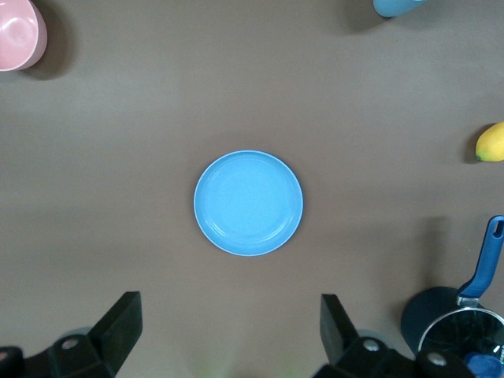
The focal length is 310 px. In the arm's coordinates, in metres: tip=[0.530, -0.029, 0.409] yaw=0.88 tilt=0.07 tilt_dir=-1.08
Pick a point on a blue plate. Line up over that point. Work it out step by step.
Blue plate: pixel (247, 194)
Spot straight below the gripper: (251, 182)
Gap right in the picture ≈ -0.008 m
Gap up in the picture ≈ -0.022 m
Picture right, in the arm's axes = (cos(yaw), sin(yaw)) = (cos(0.88), sin(0.88)) = (0.637, 0.771)
Picture up, in the arm's axes = (-sin(yaw), cos(yaw)) = (-0.771, 0.637)
Move = gap right × picture right + gap up × picture up = -0.008 × (0.637, 0.771) + (-0.022) × (-0.771, 0.637) = (0.012, -0.020) m
New position = tip + move = (0.530, -0.029) + (0.012, -0.020) = (0.542, -0.049) m
Distance to move = √(0.012² + (-0.020)²) = 0.023 m
Lined up before the move (within 0.02 m)? 0.023 ≥ 0.02, so no
